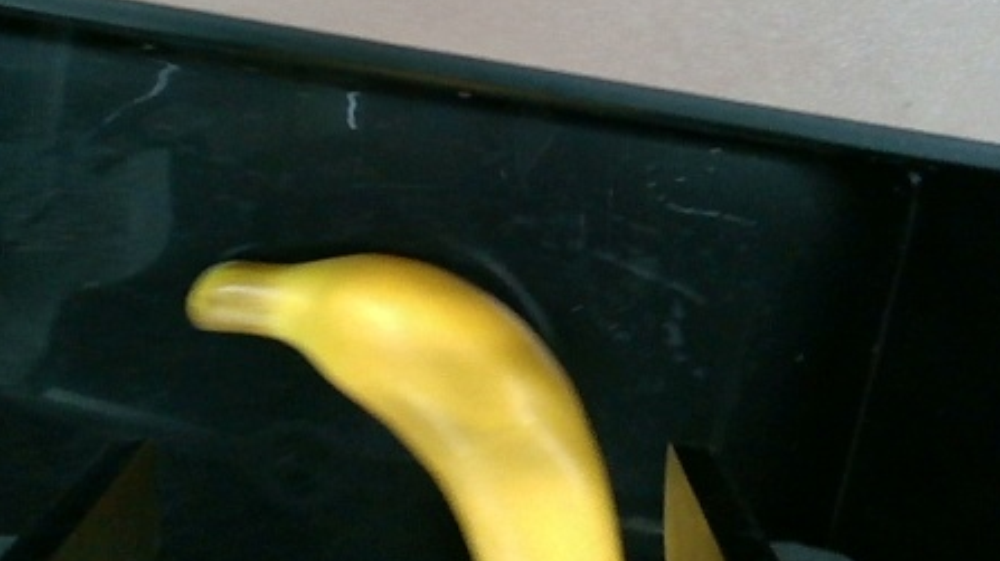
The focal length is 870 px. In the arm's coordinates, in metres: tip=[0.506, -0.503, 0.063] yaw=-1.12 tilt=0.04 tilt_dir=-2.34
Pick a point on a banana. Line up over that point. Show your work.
Banana: at (410, 340)
Spot straight below the gripper: (419, 408)
Offset right in the image ≈ -0.001 m
Offset up in the image ≈ 0.016 m
Image right, in the arm's axes = (cos(yaw), sin(yaw)) = (cos(-1.12), sin(-1.12)) = (0.436, -0.900)
Image up, in the arm's axes = (-sin(yaw), cos(yaw)) = (0.900, 0.436)
Move = offset right · image right + offset up · image up = -0.001 · (0.436, -0.900) + 0.016 · (0.900, 0.436) = (0.014, 0.008) m
Target = tip + move = (0.506, -0.503) + (0.014, 0.008) = (0.520, -0.495) m
Distance to move = √(0.014² + 0.008²) = 0.016 m
Lined up before moving (within 0.02 m)? 0.016 < 0.02, so yes
